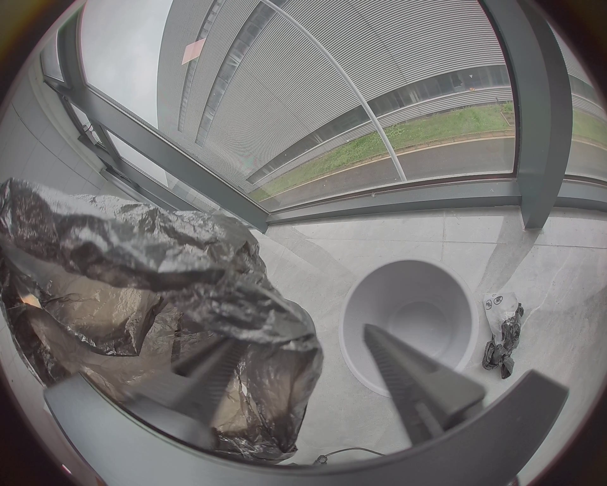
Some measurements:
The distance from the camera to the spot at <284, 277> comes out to 33 inches.
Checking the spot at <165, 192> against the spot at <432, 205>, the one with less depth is the spot at <432, 205>.
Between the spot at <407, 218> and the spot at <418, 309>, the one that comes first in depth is the spot at <418, 309>.
